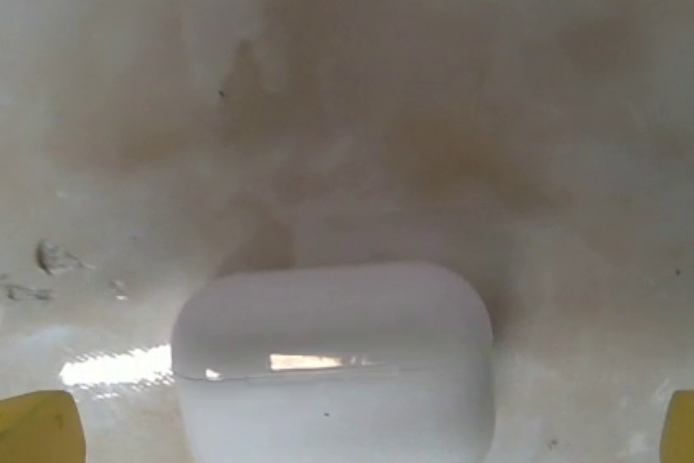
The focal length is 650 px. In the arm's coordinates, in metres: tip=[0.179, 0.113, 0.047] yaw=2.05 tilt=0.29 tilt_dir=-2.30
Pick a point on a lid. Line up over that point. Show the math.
Lid: pixel (410, 315)
Going straight down, the gripper lands at: (383, 366)
Offset right in the image ≈ 0.004 m
Offset up in the image ≈ 0.007 m
Image right, in the arm's axes = (cos(yaw), sin(yaw)) = (cos(2.05), sin(2.05)) = (-0.461, 0.887)
Image up, in the arm's axes = (-sin(yaw), cos(yaw)) = (-0.887, -0.461)
Move = offset right × image right + offset up × image up = 0.004 × (-0.461, 0.887) + 0.007 × (-0.887, -0.461) = (-0.008, 0.000) m
Goal = tip + move = (0.179, 0.113) + (-0.008, 0.000) = (0.171, 0.113) m
Length of the move = √((-0.008)² + 0.000²) = 0.008 m
Lined up before moving (within 0.02 m)? 0.008 < 0.02, so yes
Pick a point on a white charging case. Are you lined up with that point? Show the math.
White charging case: pixel (337, 381)
Going straight down, the gripper lands at: (383, 366)
Offset right in the image ≈ -0.009 m
Offset up in the image ≈ -0.003 m
Image right, in the arm's axes = (cos(yaw), sin(yaw)) = (cos(2.05), sin(2.05)) = (-0.461, 0.887)
Image up, in the arm's axes = (-sin(yaw), cos(yaw)) = (-0.887, -0.461)
Move = offset right × image right + offset up × image up = -0.009 × (-0.461, 0.887) + (-0.003) × (-0.887, -0.461) = (0.007, -0.007) m
Goal = tip + move = (0.179, 0.113) + (0.007, -0.007) = (0.186, 0.106) m
Length of the move = √(0.007² + (-0.007)²) = 0.010 m
Lined up (within 0.02 m)? 0.010 < 0.02, so yes
